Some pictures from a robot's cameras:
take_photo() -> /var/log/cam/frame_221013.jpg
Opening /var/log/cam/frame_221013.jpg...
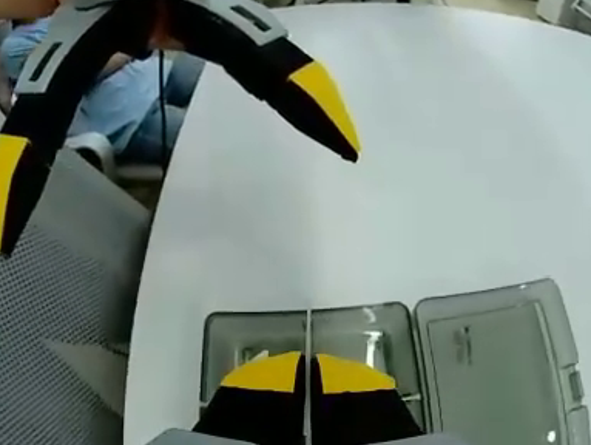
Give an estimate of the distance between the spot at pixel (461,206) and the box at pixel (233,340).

Roughly 209 mm.

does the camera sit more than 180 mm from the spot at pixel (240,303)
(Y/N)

Y.

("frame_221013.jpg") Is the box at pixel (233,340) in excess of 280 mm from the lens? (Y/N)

N.

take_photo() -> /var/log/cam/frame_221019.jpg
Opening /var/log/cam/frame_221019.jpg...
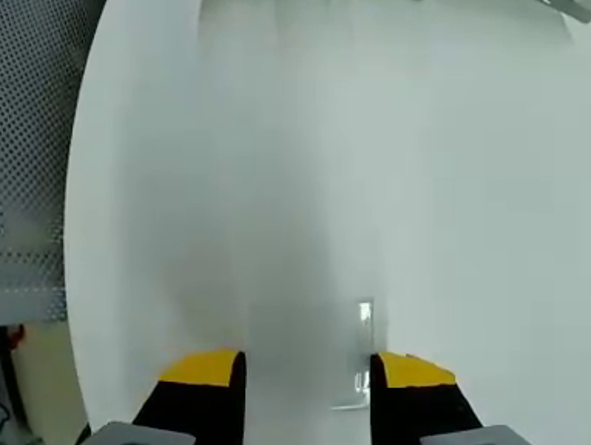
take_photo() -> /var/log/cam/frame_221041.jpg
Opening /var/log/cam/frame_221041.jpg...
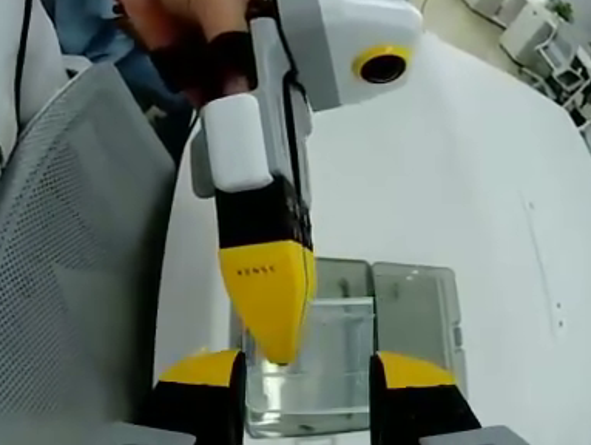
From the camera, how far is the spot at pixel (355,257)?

Roughly 352 mm.

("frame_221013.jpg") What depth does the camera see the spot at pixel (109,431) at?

Roughly 179 mm.

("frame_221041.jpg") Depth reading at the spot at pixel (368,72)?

Roughly 135 mm.

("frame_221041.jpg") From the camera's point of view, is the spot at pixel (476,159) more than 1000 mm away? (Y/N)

N.

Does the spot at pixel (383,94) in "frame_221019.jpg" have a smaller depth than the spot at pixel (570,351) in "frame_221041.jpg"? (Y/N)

Y.

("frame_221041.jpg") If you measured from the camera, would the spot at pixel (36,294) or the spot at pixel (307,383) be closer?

The spot at pixel (36,294).

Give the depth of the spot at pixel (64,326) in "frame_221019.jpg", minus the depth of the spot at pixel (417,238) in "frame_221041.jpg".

-260 mm.

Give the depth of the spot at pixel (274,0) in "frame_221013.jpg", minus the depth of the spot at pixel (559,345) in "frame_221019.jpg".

2268 mm.

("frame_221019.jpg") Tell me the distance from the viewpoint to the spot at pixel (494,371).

Roughly 118 mm.

